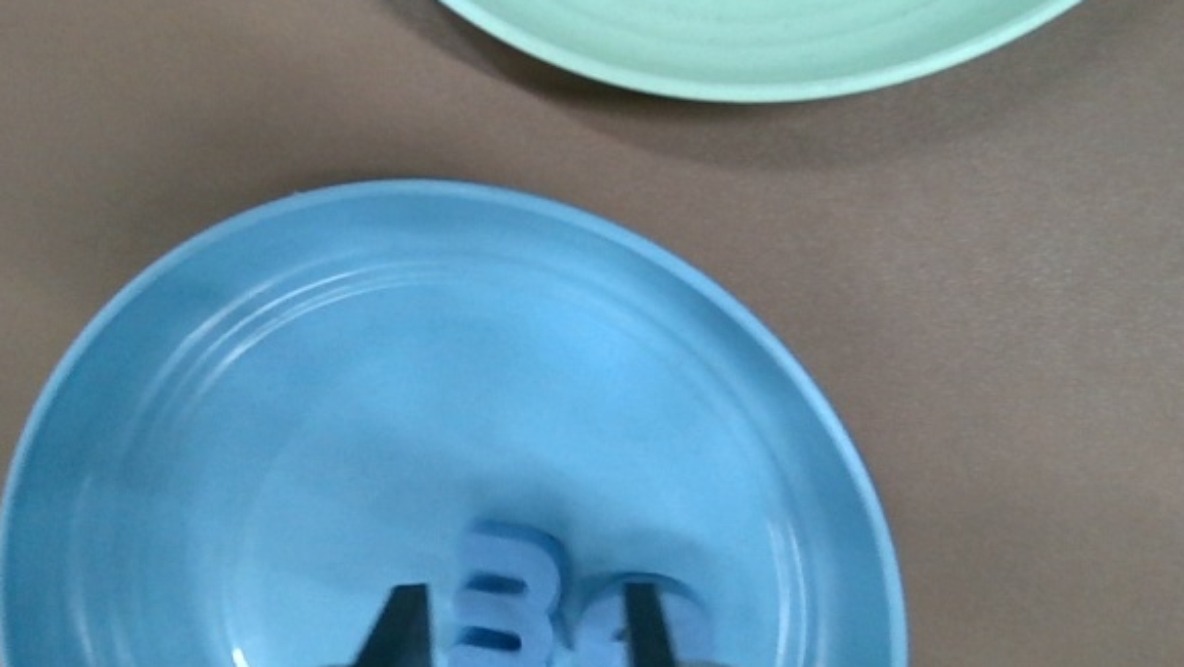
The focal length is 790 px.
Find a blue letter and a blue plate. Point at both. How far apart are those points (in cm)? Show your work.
Blue letter: pixel (506, 608), depth ≈ 18.3 cm
Blue plate: pixel (164, 455), depth ≈ 18.6 cm
Gap in the image plane ≈ 8.8 cm
Depth gap = 18.6 - 18.3 = 0.3 cm
Straight-line distance = √(gap in the image plane² + depth gap²) = √(8.8² + 0.3²) = 8.8 cm
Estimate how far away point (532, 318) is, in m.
0.180
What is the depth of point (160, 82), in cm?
19.2
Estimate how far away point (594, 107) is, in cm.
18.2
